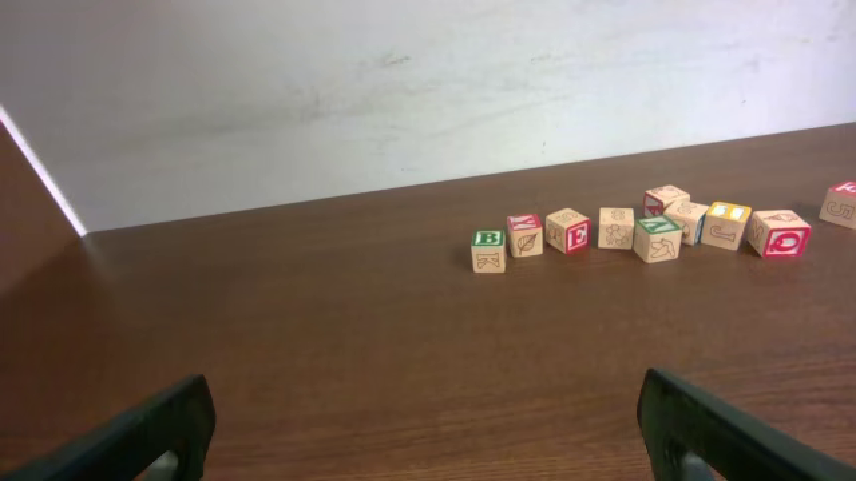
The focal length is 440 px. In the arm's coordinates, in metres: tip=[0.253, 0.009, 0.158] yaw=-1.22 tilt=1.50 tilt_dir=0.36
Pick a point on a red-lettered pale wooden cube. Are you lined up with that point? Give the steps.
Red-lettered pale wooden cube: at (780, 231)
Going straight down, the gripper lands: below the image
Gap right in the image ≈ 0.277 m
Gap up in the image ≈ 0.252 m
Image right, in the arm's axes = (cos(yaw), sin(yaw)) = (cos(-1.22), sin(-1.22)) = (0.344, -0.939)
Image up, in the arm's axes = (-sin(yaw), cos(yaw)) = (0.939, 0.344)
Move = gap right × image right + gap up × image up = 0.277 × (0.344, -0.939) + 0.252 × (0.939, 0.344) = (0.332, -0.173) m
Goal = tip + move = (0.253, 0.009) + (0.332, -0.173) = (0.585, -0.164) m
Length of the move = √(0.332² + (-0.173)²) = 0.374 m
Lined up (within 0.02 m)? 0.374 ≥ 0.02, so no
